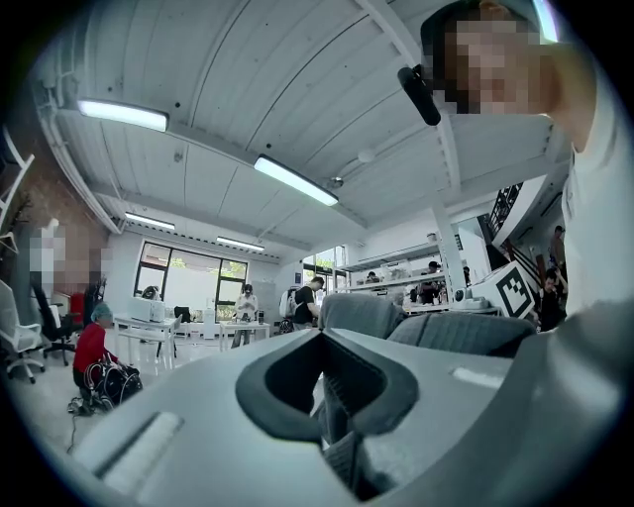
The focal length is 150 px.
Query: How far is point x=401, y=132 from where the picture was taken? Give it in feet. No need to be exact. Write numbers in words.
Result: four feet
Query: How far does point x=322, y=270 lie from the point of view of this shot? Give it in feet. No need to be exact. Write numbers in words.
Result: twenty-two feet
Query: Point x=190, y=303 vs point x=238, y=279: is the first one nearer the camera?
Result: yes
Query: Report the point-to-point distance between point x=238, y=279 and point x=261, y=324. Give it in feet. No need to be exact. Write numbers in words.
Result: ten feet
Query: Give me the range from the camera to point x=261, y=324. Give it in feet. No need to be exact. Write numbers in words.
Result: eight feet
